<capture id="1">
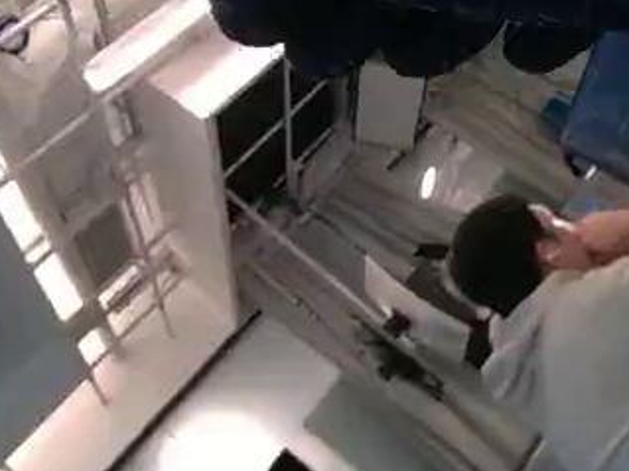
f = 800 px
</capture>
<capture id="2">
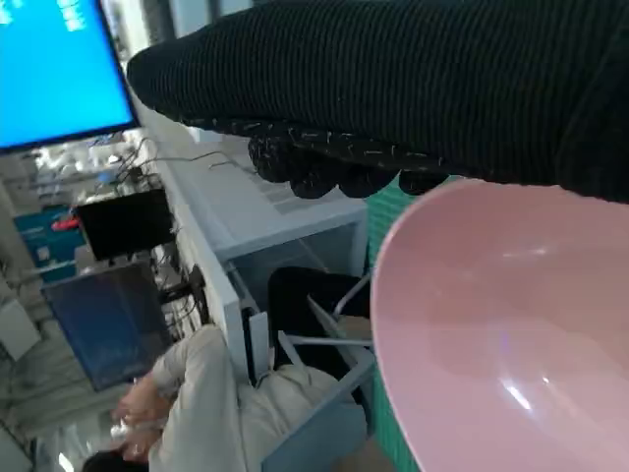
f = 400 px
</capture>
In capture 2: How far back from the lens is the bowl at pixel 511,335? 0.17 meters.
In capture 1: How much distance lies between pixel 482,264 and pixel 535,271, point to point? 0.09 meters.
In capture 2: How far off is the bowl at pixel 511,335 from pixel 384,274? 0.06 meters.
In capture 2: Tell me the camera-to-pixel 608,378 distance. 0.15 meters.
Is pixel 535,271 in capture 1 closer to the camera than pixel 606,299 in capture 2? No.
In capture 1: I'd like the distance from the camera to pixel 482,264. 1.41 meters.
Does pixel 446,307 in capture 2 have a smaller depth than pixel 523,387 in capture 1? Yes.
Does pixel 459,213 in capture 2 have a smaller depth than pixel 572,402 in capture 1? Yes.
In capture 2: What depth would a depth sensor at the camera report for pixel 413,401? 0.19 meters.
